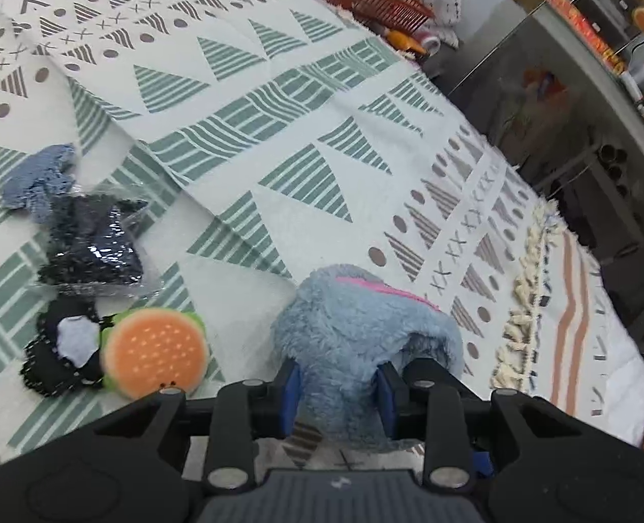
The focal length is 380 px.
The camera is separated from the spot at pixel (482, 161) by 43.3 cm.
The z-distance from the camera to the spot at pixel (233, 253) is 23.3 cm.
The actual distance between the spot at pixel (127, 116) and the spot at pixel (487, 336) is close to 35.4 cm.
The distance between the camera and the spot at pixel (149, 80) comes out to 28.2 cm.
